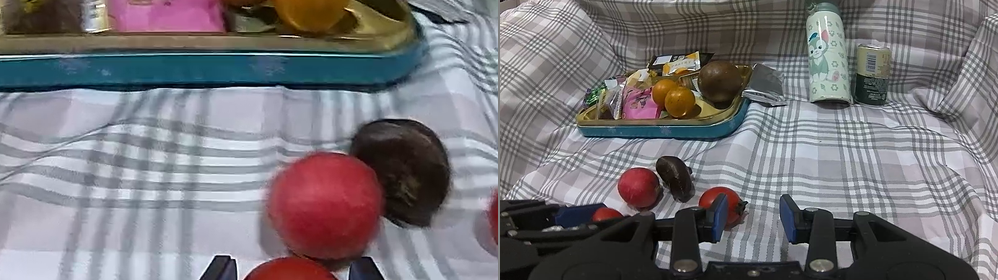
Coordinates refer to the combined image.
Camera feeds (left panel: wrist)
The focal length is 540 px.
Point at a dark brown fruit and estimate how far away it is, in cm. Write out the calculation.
Location: (405, 168)
Edges: (380, 119), (434, 216)
Apparent size = sqrt((434 - 380)^2 + (216 - 119)^2) = 111 px
Physical size ≈ 4.5 cm
Depth = focal length * physical size / apparent size = 540 * 4.5 / 111 = 21.9 cm
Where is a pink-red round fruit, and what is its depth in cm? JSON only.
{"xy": [325, 204], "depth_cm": 17.7}
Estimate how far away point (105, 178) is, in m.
0.209
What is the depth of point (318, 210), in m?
0.176
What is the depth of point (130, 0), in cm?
25.9
